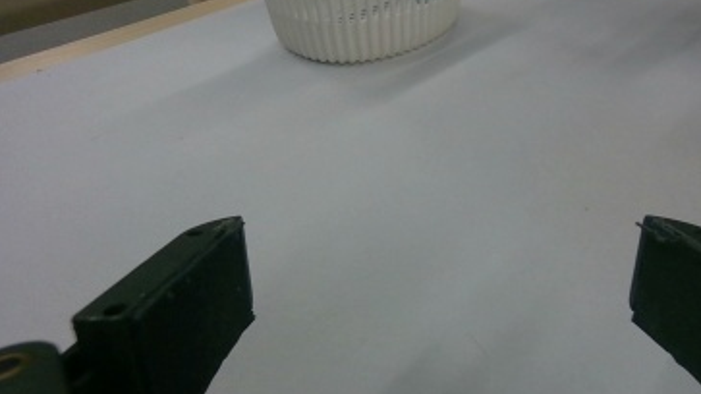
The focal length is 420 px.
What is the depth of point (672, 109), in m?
0.25
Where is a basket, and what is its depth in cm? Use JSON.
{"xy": [352, 16], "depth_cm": 27.1}
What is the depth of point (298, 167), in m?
0.23
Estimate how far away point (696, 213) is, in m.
0.20
